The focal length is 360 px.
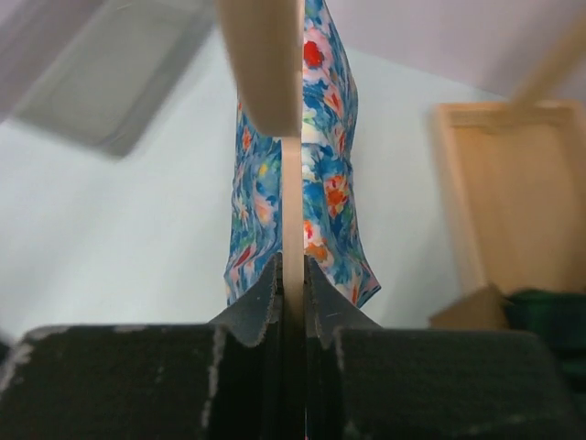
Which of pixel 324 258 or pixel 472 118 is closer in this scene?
pixel 324 258

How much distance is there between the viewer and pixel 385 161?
0.603 m

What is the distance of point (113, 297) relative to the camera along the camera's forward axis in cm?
52.3

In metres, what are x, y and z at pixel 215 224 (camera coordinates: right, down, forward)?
(-0.126, 0.014, 0.563)

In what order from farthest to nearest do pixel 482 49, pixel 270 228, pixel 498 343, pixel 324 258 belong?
pixel 482 49 → pixel 270 228 → pixel 324 258 → pixel 498 343

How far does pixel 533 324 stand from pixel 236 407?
471 mm

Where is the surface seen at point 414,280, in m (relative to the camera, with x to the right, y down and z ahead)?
(0.177, 0.096, 0.528)

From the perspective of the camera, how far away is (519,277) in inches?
20.40

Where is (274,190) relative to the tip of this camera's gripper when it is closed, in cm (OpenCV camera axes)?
(-1.3, -3.4, 8.9)

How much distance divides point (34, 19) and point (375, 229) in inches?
28.84

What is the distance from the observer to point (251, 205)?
264 millimetres

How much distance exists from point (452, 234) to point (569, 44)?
11.07 inches

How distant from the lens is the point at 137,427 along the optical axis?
1.10 inches

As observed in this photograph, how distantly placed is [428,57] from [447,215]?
0.964ft

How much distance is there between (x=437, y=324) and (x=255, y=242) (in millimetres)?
351

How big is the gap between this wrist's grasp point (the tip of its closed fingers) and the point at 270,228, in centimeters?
9.0

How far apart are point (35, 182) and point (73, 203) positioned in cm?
8.6

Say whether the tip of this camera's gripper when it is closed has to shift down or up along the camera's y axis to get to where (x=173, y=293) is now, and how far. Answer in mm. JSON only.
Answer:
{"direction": "down", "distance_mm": 99}

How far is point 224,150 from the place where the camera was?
61.5 centimetres

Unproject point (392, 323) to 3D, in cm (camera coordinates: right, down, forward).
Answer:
(13.8, 15.4, 50.5)

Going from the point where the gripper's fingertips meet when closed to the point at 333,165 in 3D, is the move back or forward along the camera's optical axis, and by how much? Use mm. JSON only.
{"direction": "forward", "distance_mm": 99}

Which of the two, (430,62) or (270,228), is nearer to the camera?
(270,228)

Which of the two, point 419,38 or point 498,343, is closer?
point 498,343

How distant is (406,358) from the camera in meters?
0.031

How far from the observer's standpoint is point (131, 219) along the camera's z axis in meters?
0.569

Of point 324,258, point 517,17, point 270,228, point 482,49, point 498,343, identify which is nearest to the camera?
point 498,343

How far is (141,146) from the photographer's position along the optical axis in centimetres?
62.1
